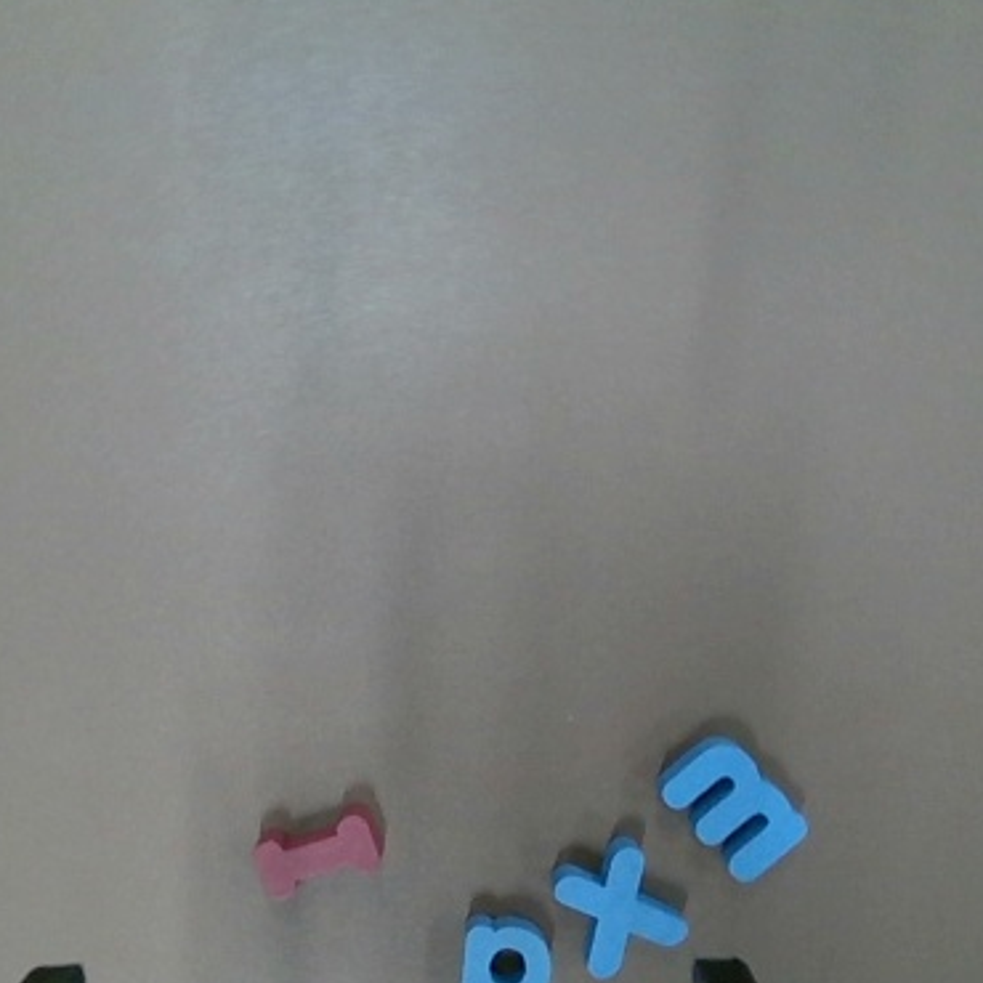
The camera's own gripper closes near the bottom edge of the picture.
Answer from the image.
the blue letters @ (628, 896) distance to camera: 27.3 centimetres
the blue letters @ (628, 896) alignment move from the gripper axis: Right 5.7 centimetres; down 3.0 centimetres
